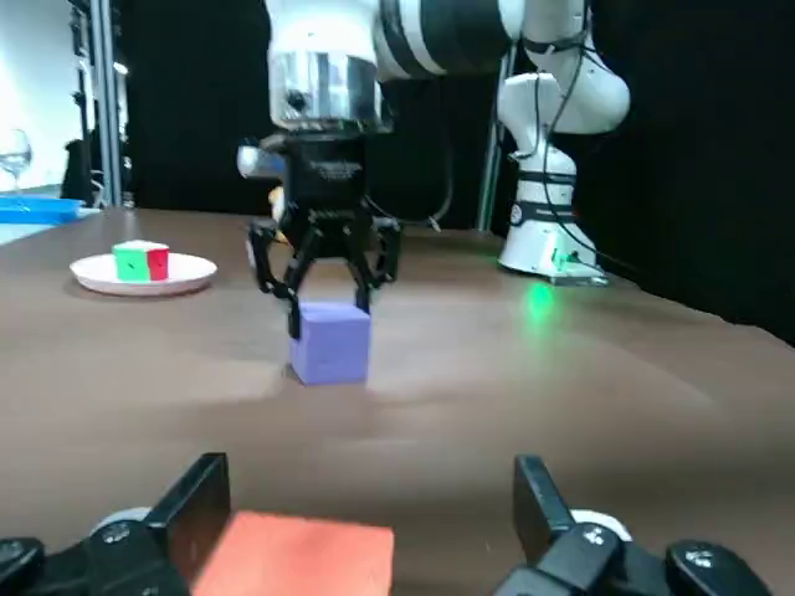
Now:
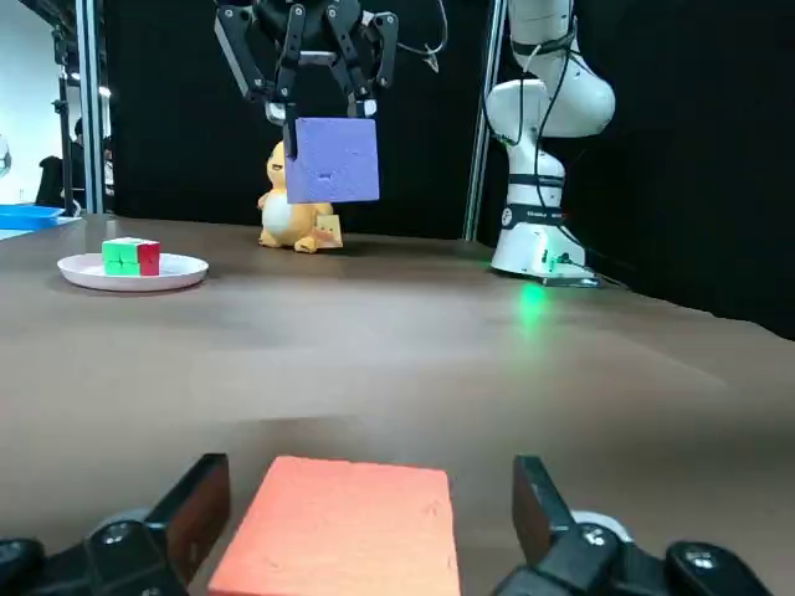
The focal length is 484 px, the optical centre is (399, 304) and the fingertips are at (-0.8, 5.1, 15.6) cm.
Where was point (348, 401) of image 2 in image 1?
[350, 408]
